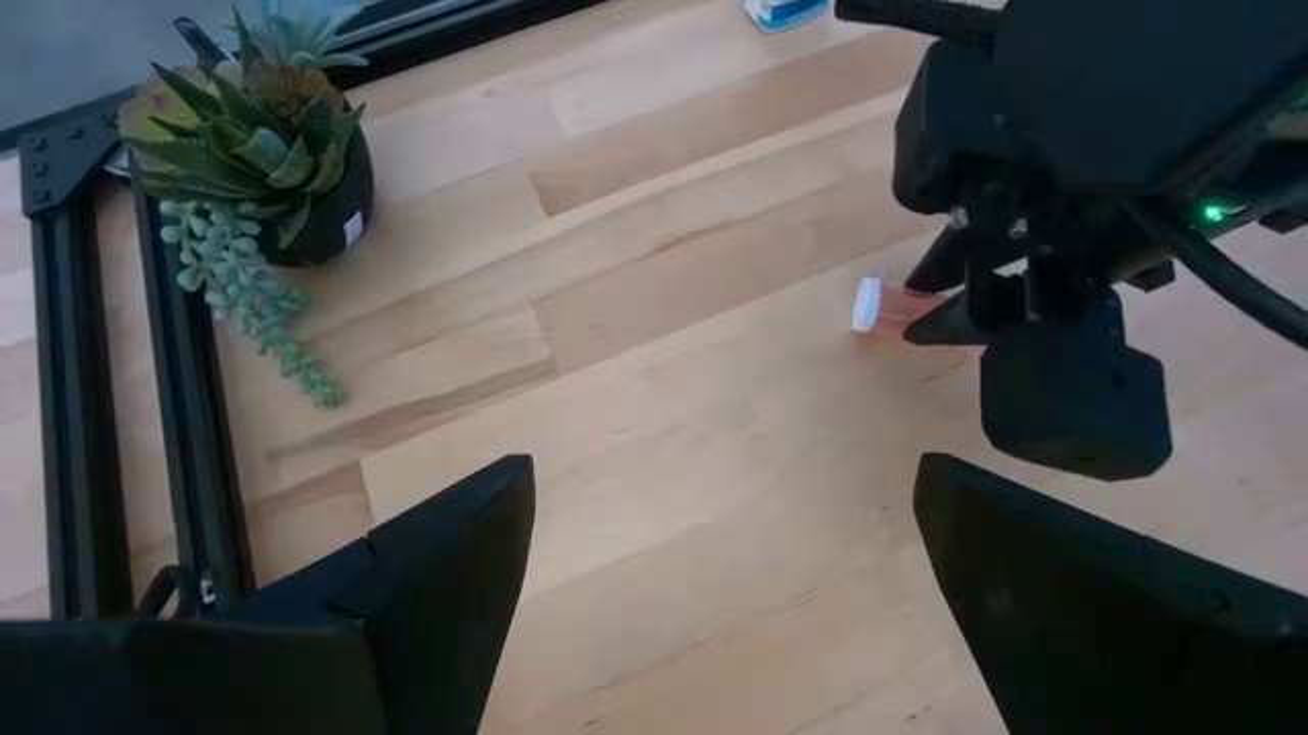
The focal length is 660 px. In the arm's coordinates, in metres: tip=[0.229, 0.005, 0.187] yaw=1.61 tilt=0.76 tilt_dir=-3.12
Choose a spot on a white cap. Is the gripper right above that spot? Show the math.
White cap: at (869, 286)
Where the gripper would land: (678, 596)
Gap right in the picture ≈ 0.099 m
Gap up in the picture ≈ 0.149 m
Picture right, in the arm's axes = (cos(yaw), sin(yaw)) = (cos(1.61), sin(1.61)) = (-0.039, 0.999)
Picture up, in the arm's axes = (-sin(yaw), cos(yaw)) = (-0.999, -0.039)
Move = gap right × picture right + gap up × picture up = 0.099 × (-0.039, 0.999) + 0.149 × (-0.999, -0.039) = (-0.153, 0.093) m
Goal = tip + move = (0.229, 0.005) + (-0.153, 0.093) = (0.076, 0.098) m
Distance to move = √((-0.153)² + 0.093²) = 0.179 m
Lined up (within 0.02 m)? 0.179 ≥ 0.02, so no
